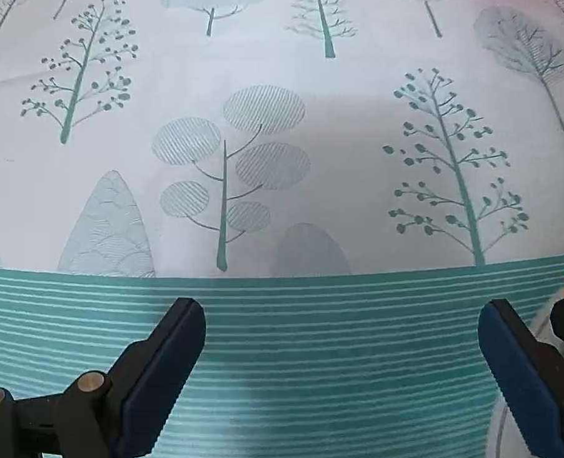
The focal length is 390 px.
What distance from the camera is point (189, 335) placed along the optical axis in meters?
0.107

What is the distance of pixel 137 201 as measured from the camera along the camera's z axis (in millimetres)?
181

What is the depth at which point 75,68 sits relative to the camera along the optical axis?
0.209 meters

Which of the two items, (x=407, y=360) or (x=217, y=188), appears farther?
(x=217, y=188)

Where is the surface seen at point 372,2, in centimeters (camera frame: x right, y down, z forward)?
(6.0, -16.0, 23.2)

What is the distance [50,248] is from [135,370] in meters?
0.124

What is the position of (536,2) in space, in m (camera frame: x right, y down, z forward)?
(0.230, -0.210, 0.252)

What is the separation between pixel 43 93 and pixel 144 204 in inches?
4.57

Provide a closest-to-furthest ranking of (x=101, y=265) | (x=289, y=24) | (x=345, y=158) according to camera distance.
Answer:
(x=101, y=265) → (x=345, y=158) → (x=289, y=24)

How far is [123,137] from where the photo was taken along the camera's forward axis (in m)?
0.193

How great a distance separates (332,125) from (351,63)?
0.159 ft

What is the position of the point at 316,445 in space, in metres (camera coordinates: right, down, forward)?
(0.012, 0.094, 0.148)

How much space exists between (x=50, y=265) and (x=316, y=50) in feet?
0.631

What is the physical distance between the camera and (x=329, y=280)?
171mm

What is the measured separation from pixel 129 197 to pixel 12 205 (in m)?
0.078

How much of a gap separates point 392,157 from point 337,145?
3.0cm

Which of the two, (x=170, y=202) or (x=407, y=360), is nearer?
(x=407, y=360)

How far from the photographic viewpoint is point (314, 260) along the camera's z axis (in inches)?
6.86

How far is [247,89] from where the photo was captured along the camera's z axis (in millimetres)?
204

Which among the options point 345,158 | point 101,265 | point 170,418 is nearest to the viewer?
point 170,418

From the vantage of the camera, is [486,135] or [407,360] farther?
[486,135]

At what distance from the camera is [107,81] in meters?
0.205

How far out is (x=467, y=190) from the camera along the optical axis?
0.613 ft
